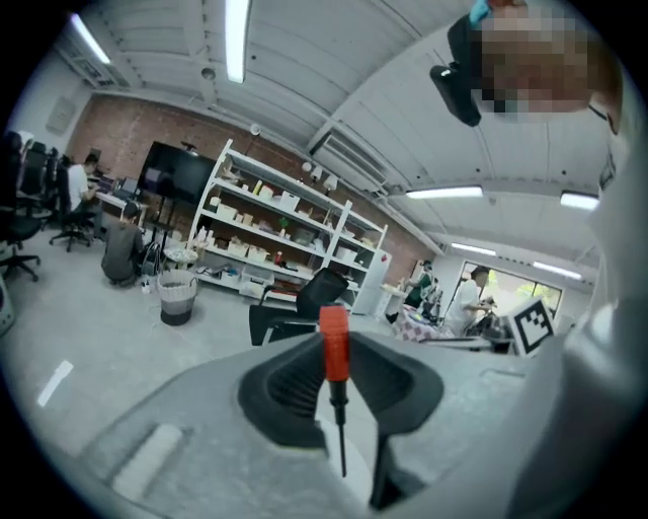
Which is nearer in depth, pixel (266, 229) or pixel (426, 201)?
Closer: pixel (266, 229)
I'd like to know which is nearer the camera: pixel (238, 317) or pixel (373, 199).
Pixel (238, 317).
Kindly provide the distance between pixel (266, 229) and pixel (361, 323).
Approximately 2.47 m.
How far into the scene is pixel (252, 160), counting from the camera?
Roughly 1.70 m from the viewpoint.
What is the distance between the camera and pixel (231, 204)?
2.17 m, roughly.
